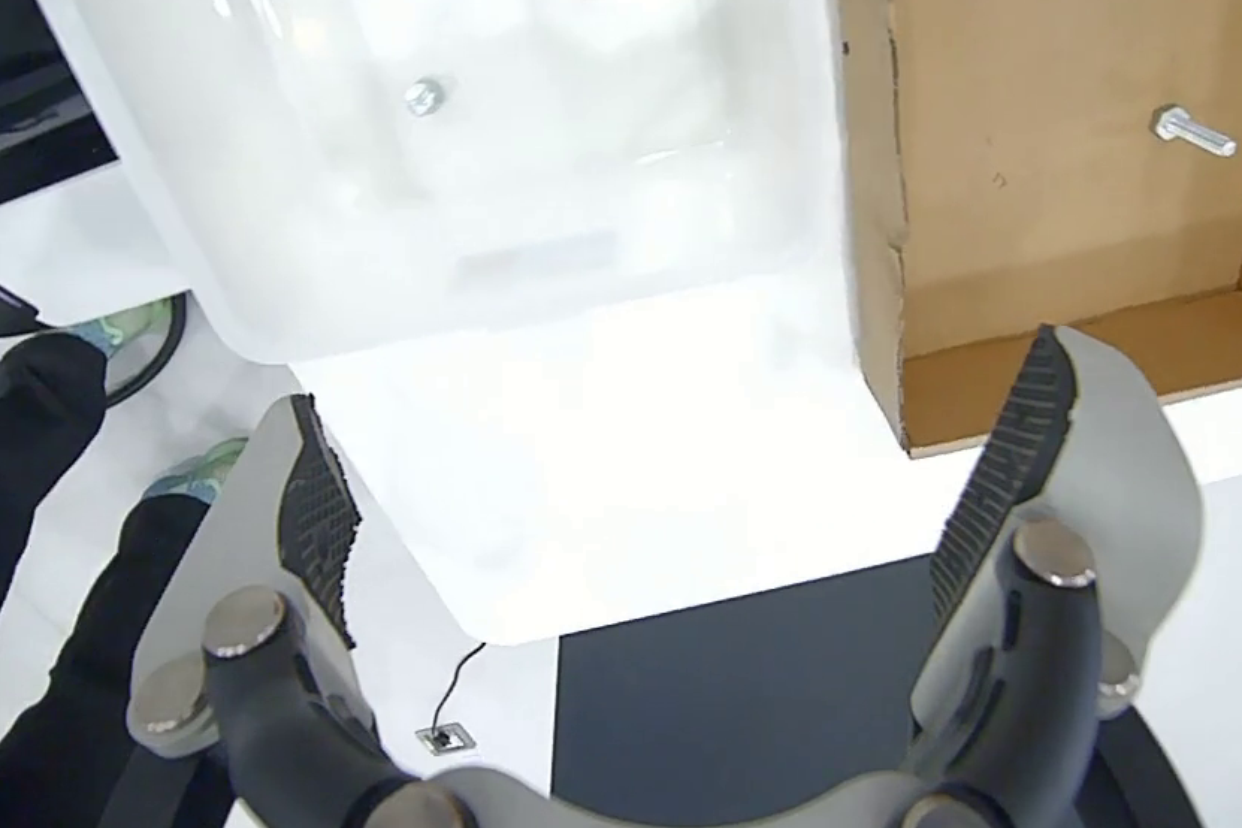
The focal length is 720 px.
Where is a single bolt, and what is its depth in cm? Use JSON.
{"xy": [1188, 129], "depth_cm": 29.7}
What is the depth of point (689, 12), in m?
0.274
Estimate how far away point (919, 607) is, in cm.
106.4
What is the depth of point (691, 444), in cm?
39.4
